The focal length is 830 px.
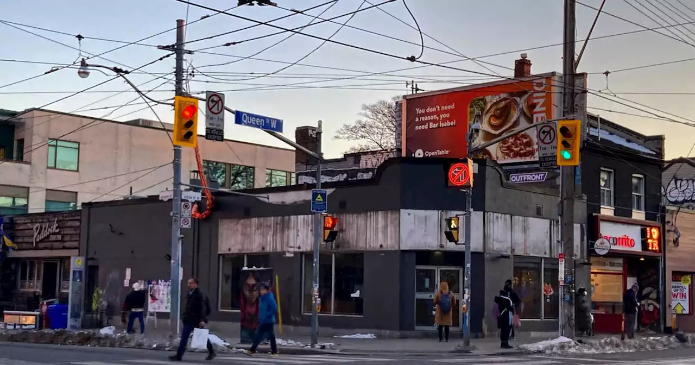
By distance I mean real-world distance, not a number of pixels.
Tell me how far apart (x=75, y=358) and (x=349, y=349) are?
7.38 metres

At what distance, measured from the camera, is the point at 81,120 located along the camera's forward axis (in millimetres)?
50781

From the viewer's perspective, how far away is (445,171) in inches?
918

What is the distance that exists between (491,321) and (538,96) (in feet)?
36.0

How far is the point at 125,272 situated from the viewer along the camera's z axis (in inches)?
1358

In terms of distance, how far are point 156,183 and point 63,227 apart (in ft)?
55.3

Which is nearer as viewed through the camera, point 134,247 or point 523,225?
point 523,225

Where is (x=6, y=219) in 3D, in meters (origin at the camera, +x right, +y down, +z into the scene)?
(-16.49, 1.80, 40.38)

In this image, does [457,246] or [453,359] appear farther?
[457,246]

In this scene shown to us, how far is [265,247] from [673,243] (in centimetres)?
1772

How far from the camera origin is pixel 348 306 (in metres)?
27.9

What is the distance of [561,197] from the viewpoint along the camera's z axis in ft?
80.0

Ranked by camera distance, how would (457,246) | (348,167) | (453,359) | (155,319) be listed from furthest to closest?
(348,167), (155,319), (457,246), (453,359)

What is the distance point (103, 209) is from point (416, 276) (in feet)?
51.1

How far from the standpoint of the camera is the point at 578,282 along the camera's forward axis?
3148 centimetres

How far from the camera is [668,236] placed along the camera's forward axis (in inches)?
1399

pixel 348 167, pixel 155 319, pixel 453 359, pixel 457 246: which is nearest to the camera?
pixel 453 359

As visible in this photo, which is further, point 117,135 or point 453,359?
point 117,135

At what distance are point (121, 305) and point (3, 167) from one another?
18596 millimetres

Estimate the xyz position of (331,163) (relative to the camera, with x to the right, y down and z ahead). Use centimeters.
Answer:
(-96, -116, 5006)

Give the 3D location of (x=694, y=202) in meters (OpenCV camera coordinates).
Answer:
(14.40, 0.84, 34.59)

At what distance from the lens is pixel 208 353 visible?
59.7 ft

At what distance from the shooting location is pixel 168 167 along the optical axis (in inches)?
2192
